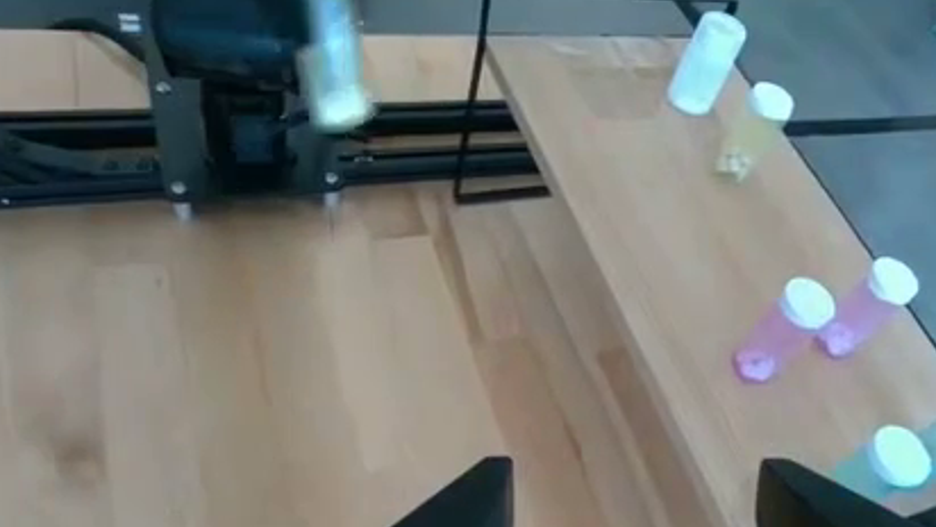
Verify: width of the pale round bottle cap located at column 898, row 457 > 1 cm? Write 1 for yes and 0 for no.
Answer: 1
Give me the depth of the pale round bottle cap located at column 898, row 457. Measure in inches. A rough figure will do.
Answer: About 13 in from the camera.
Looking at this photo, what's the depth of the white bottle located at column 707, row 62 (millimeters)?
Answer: 489 mm, roughly.
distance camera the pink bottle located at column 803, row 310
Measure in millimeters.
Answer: I'd say 355 mm.
